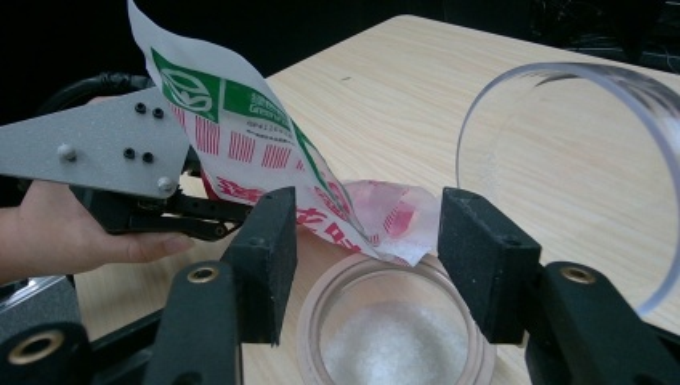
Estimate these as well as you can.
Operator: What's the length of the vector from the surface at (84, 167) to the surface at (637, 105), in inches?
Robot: 7
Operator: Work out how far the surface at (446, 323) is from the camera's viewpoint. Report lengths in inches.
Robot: 6
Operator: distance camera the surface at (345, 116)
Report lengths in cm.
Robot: 42
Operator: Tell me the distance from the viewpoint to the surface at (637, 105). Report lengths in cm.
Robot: 7
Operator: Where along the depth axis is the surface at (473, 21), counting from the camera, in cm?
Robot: 143
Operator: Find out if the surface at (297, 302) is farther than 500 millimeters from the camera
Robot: No
